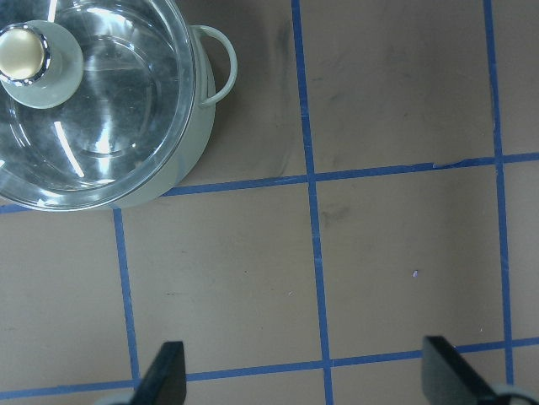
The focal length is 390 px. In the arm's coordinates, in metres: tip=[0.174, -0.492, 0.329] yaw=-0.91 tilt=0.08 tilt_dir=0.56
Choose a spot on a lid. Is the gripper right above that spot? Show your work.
Lid: at (77, 153)
Going straight down, the gripper lands at: (280, 246)
Offset right in the image: about -0.210 m
Offset up in the image: about 0.111 m
Image right, in the arm's axes = (cos(yaw), sin(yaw)) = (cos(-0.91), sin(-0.91)) = (0.614, -0.790)
Image up, in the arm's axes = (-sin(yaw), cos(yaw)) = (0.790, 0.614)
Move = offset right * image right + offset up * image up = -0.210 * (0.614, -0.790) + 0.111 * (0.790, 0.614) = (-0.041, 0.234) m
Target = tip + move = (0.174, -0.492) + (-0.041, 0.234) = (0.133, -0.258) m
Length of the move = sqrt((-0.041)^2 + 0.234^2) = 0.238 m
Lined up (within 0.02 m)? 0.238 >= 0.02, so no
